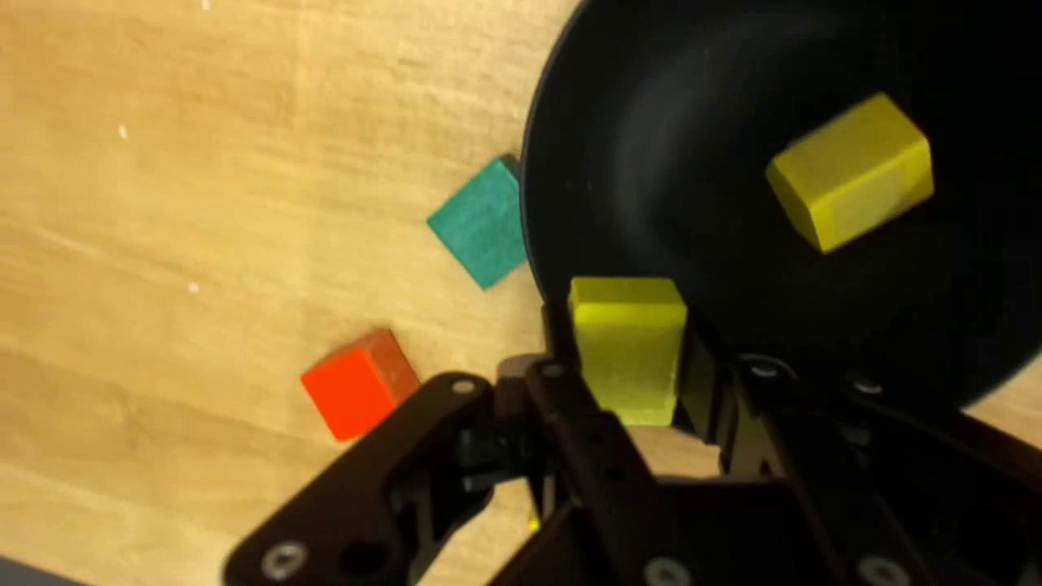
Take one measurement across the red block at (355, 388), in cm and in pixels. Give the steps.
Real span ≈ 4.5 cm
Edge pixels: (318, 411), (406, 358)
Span in the image = √((406 − 318)² + (411 − 358)²) = 103 px
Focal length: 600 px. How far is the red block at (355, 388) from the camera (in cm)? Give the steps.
Depth = focal length × real span / span in the image = 600 × 4.5 / 103 = 26.2 cm
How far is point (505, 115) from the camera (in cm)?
24.7
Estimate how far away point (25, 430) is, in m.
0.34
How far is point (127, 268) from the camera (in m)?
0.30
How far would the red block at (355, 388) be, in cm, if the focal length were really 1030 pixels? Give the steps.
Depth = focal length × real span / span in the image = 1030 × 4.5 / 103 = 45.0 cm
